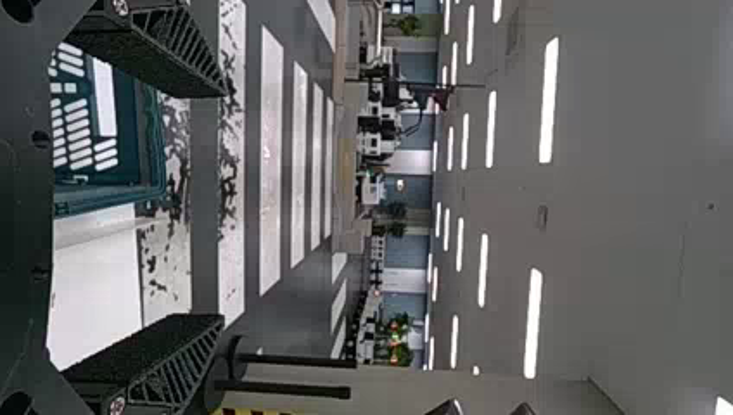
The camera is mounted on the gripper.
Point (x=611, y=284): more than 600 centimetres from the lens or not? nope
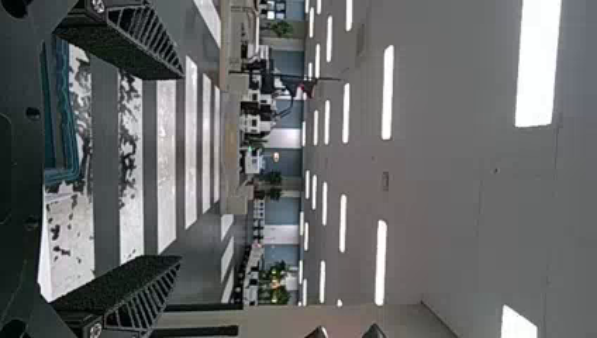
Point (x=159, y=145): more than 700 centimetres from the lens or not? nope
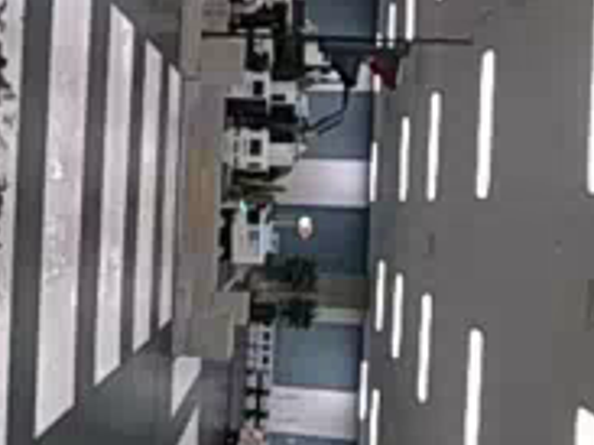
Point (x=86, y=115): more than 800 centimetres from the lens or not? nope
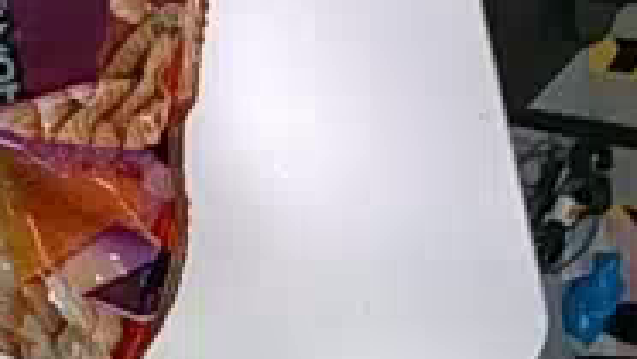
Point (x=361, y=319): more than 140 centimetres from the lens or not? nope
